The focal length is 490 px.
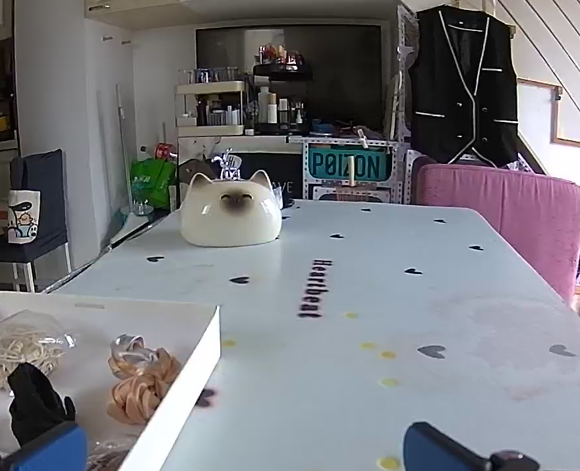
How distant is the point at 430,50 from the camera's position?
1.888 metres

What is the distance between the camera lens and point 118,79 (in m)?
2.421

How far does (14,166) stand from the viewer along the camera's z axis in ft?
6.064

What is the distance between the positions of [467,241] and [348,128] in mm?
1374

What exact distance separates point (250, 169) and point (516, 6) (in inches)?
56.96

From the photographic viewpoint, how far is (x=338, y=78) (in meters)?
2.424

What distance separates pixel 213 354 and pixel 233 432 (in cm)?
9.1

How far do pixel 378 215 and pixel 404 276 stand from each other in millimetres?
398

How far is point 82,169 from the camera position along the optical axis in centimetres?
222.3

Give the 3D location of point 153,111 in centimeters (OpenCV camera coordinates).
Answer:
(-75.1, -71.6, 264.9)

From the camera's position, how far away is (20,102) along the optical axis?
2176 mm

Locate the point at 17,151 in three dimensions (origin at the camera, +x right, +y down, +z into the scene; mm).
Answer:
(-1387, -476, 2241)

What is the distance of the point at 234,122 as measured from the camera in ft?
7.334

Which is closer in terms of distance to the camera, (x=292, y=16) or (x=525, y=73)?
(x=525, y=73)

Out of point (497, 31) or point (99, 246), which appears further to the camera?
point (99, 246)

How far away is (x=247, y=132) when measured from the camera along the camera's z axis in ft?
7.348

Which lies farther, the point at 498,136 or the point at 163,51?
the point at 163,51

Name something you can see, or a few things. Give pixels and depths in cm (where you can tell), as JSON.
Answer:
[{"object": "white shallow tray", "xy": [173, 415]}, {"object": "cat-shaped white ceramic container", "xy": [231, 219], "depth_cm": 80.3}, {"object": "pink-cushioned chair", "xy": [503, 217], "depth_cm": 186.9}, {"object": "pale table", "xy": [437, 349], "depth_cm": 46.7}]
